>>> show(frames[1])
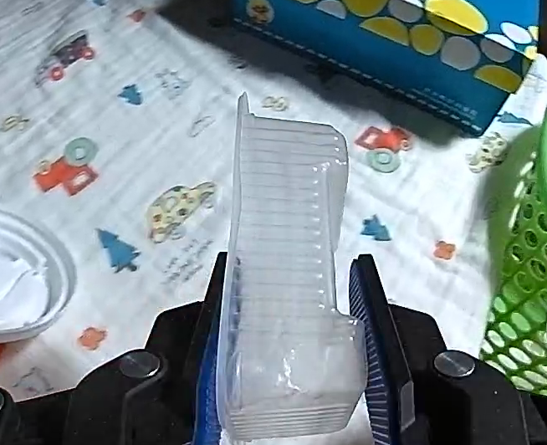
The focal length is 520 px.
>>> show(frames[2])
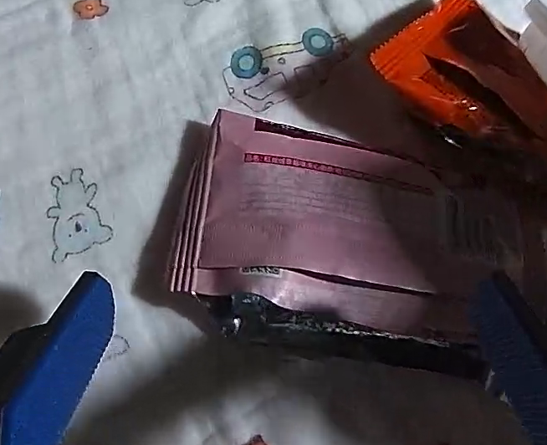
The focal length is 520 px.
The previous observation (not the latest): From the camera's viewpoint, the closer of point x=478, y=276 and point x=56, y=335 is point x=56, y=335.
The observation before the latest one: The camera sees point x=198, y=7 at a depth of 39 cm.
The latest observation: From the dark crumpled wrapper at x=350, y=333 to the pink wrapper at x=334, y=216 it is 3 cm.
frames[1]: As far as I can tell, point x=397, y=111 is 36 cm from the camera.
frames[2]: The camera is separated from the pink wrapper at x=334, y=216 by 15 cm.
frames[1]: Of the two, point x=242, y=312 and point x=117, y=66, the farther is point x=117, y=66.
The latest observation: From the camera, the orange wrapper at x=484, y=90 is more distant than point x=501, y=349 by 6 cm.
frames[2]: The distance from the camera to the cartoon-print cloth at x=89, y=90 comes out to 16 cm.
